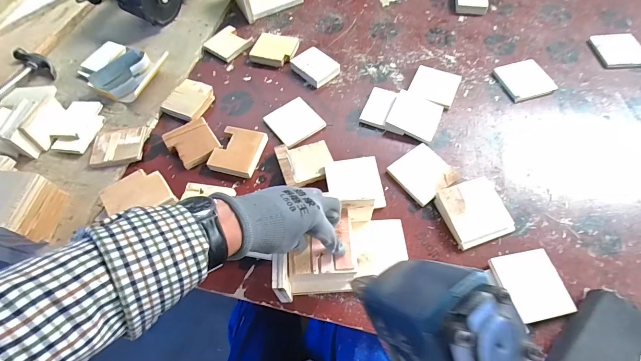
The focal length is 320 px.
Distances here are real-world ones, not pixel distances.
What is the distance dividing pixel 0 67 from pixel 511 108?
1118 mm

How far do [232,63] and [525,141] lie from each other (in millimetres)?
624

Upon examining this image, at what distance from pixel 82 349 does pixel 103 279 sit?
0.043m

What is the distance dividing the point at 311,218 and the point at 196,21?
691 millimetres

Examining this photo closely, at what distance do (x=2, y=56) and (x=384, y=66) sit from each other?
875 millimetres

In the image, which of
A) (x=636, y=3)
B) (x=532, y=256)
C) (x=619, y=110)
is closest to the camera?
(x=532, y=256)

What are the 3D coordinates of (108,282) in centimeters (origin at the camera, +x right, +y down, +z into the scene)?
(-14.4, 6.9, 21.4)

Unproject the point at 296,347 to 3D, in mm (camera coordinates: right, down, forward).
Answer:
(-47, 329, 624)

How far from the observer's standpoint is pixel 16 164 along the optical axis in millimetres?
586

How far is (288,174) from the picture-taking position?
55.0cm

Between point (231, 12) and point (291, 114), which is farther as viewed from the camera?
point (231, 12)

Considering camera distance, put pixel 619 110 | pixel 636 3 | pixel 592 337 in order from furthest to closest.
1. pixel 636 3
2. pixel 619 110
3. pixel 592 337

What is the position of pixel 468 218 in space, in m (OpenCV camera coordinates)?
(0.233, 0.059, 0.497)

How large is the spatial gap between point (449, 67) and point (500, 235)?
37.9 cm

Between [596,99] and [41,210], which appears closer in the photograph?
[41,210]

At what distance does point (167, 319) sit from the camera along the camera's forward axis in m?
1.002

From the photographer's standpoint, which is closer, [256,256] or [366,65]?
[256,256]

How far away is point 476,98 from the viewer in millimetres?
637

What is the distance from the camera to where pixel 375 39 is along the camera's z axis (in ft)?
2.410

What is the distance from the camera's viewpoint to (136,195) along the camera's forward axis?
19.40 inches

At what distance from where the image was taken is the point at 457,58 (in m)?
0.690

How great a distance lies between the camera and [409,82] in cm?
66.5

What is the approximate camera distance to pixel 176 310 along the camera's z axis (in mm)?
1005
